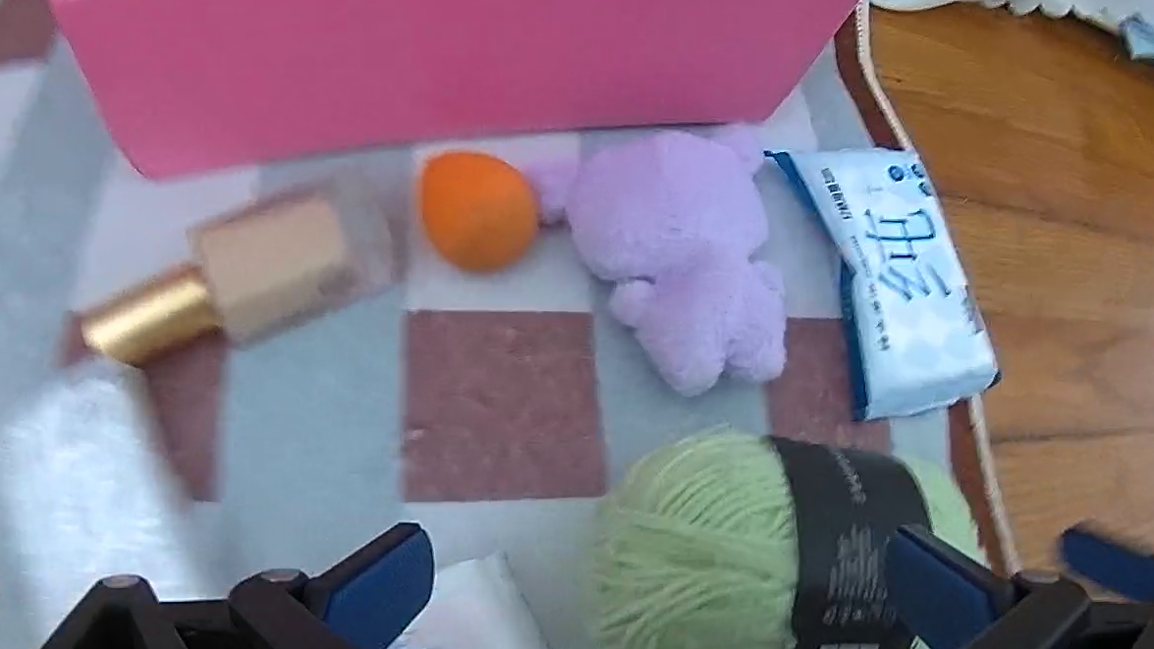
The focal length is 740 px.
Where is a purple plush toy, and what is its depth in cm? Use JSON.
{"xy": [665, 214], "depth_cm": 26.1}
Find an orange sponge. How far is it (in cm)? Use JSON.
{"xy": [474, 200], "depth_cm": 24.7}
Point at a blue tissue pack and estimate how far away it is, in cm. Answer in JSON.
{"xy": [921, 351], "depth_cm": 29.5}
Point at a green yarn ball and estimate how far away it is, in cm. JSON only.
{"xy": [692, 555], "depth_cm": 17.4}
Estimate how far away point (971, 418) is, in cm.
31.2
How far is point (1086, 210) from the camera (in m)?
0.416
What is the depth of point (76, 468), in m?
0.164
